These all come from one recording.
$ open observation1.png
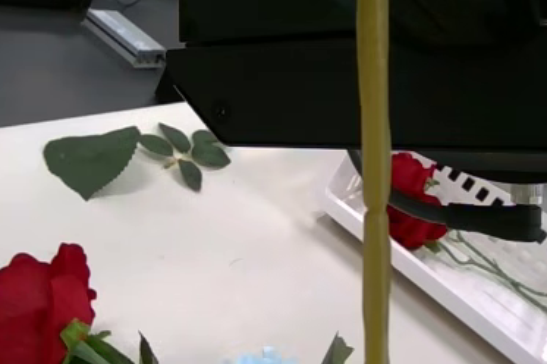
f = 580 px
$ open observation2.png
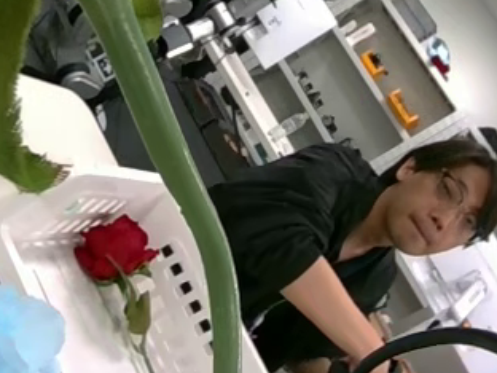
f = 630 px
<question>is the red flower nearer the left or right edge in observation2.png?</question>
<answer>left</answer>
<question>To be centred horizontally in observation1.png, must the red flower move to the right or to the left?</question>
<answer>right</answer>
